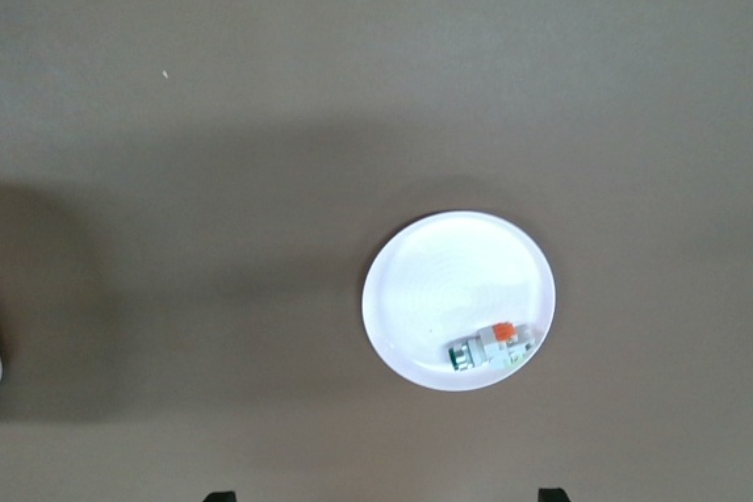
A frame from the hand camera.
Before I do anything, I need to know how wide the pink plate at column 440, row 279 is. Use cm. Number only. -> 18.7
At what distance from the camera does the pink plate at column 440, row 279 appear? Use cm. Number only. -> 49.0
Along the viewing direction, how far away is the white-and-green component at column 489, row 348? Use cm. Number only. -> 48.8
